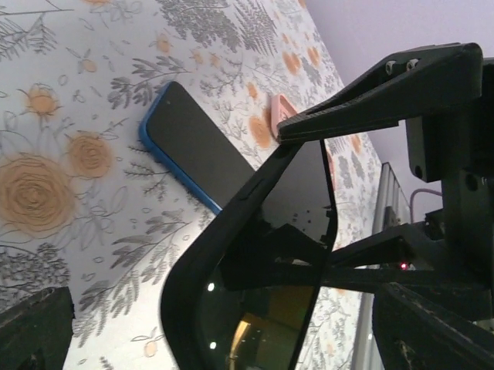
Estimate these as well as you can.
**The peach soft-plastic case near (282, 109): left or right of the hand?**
right

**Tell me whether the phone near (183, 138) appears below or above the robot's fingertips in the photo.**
above

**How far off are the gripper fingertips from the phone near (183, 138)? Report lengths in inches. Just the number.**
7

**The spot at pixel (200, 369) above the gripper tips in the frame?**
no

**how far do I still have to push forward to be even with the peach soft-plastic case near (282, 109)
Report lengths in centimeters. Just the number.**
37

